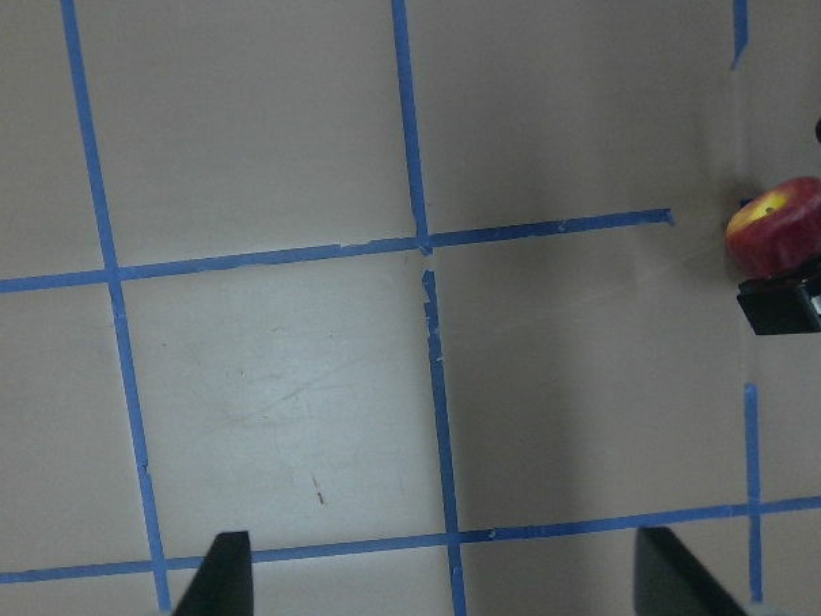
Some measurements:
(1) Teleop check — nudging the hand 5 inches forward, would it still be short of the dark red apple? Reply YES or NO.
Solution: YES.
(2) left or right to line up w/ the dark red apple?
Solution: Right.
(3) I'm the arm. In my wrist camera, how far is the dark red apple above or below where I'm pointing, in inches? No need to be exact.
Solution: 3 inches up.
